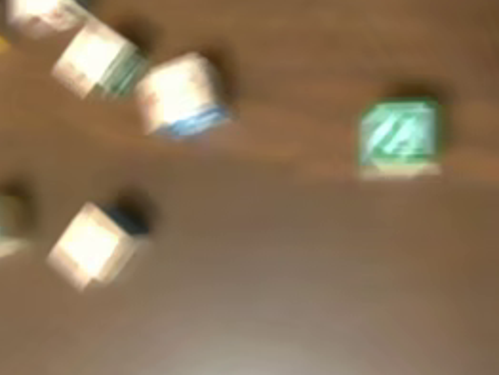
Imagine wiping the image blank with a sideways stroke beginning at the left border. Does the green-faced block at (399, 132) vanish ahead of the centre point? no
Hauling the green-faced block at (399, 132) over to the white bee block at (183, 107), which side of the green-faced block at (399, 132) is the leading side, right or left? left
